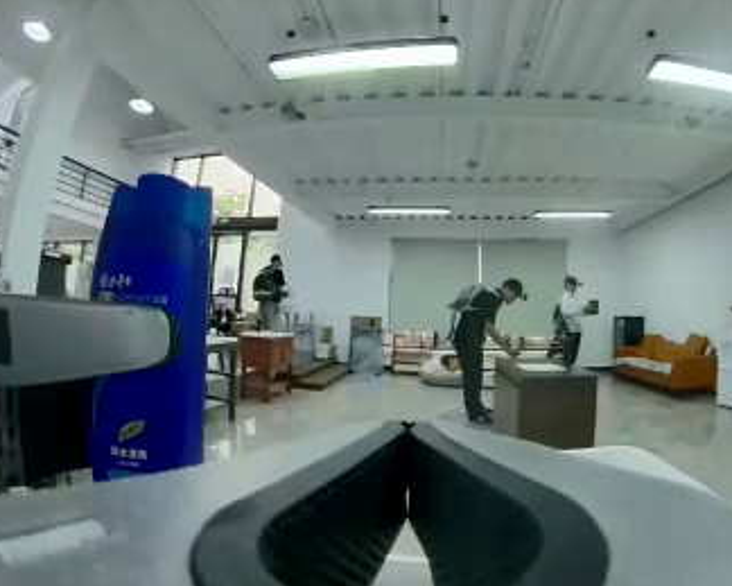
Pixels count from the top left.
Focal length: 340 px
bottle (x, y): (159, 240)
